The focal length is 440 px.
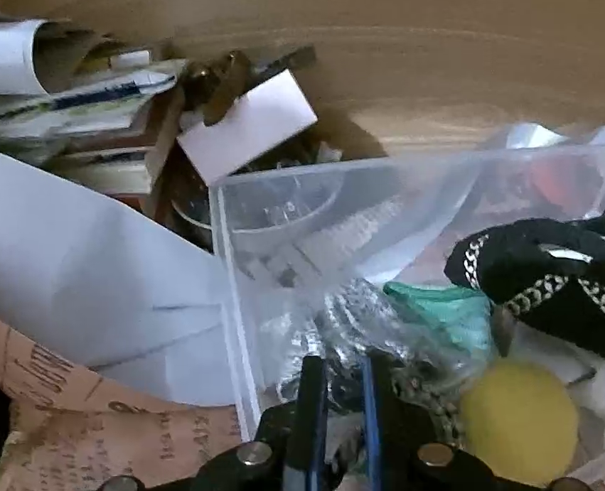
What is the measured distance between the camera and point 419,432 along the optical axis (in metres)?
0.085

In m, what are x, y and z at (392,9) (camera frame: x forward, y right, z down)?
(0.258, 0.057, -0.159)

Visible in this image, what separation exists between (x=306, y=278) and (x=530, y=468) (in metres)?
0.155

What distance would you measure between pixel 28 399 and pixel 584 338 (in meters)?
0.250

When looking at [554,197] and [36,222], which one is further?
[554,197]

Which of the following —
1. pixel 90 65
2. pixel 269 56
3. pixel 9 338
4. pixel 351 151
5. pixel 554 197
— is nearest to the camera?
pixel 9 338

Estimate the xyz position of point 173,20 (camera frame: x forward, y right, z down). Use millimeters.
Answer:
(249, -87, -145)

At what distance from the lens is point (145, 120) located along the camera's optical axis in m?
0.188

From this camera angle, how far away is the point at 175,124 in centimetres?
22.7

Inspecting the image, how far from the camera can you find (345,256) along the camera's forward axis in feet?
0.792

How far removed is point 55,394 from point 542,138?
385 millimetres

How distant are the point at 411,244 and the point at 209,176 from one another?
0.124 meters

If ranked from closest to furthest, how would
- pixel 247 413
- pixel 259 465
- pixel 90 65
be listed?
pixel 259 465 → pixel 247 413 → pixel 90 65

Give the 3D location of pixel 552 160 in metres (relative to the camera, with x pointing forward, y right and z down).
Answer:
(0.218, 0.142, -0.050)

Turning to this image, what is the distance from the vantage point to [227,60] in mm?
268

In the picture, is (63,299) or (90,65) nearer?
(63,299)

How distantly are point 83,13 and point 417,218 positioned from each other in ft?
0.839

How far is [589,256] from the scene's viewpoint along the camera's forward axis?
139 mm

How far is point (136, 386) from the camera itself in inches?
7.29

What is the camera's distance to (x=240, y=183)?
7.35 inches

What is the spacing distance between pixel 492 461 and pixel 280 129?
188mm

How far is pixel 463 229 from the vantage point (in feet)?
0.871

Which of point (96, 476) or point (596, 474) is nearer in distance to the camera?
point (596, 474)
